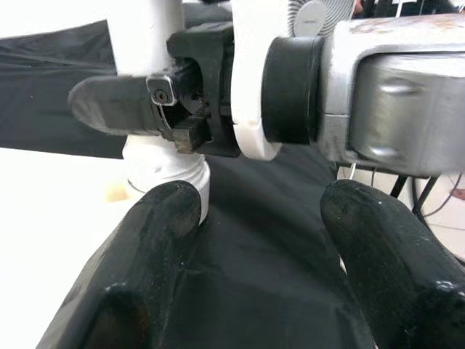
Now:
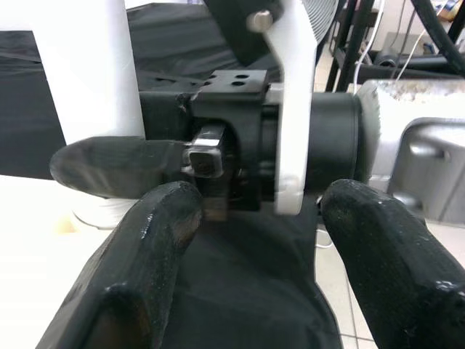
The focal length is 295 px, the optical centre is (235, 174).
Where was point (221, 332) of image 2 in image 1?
[254, 312]
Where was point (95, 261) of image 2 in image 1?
on the gripper
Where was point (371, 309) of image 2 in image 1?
on the gripper
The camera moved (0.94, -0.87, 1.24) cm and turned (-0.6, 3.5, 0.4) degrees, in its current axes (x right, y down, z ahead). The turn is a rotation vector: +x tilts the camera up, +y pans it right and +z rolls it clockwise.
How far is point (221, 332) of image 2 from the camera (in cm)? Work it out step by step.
Same point in image 1: (254, 312)
Lens distortion: small
Without the rotation = (254, 312) rotated by (0.6, -3.5, -0.4) degrees = (237, 308)
Parallax in y = 308 - 332 = -24 px
Pixels from centre = 308 - 174 = 134 px
Depth = (focal length * move down - pixels from centre * move ahead) / parallax = (295 * (-0.87) - 134 * 1.24) / (-24) = (-256.65 - 166.16) / (-24) = -422.81 / (-24) = 17.6 cm
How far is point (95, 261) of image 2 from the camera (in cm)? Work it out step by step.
Same point in image 1: it moves with the camera, so can't triangulate
Depth ~ 6.4 cm
